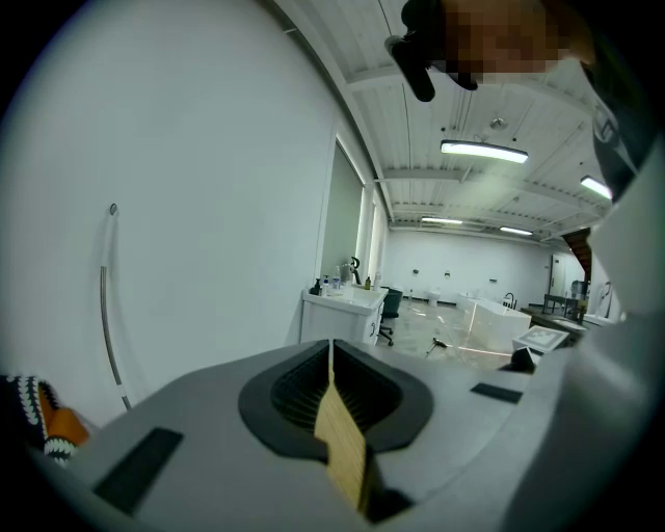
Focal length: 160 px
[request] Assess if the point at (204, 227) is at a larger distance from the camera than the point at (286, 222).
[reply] No.
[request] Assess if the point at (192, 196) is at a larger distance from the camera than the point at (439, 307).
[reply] No.
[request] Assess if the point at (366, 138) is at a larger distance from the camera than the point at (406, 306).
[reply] No.
